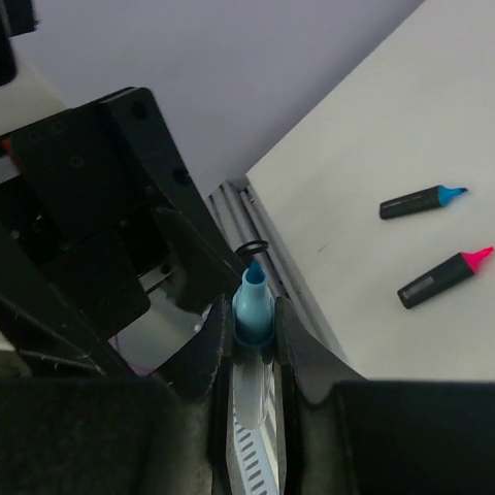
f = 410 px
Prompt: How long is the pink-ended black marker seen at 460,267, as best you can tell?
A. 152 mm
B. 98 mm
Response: B.

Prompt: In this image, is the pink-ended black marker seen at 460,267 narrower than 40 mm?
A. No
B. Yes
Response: B.

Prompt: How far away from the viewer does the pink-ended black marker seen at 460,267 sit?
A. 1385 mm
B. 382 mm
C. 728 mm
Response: B.

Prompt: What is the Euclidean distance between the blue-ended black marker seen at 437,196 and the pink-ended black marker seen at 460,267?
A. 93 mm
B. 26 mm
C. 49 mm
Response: A.

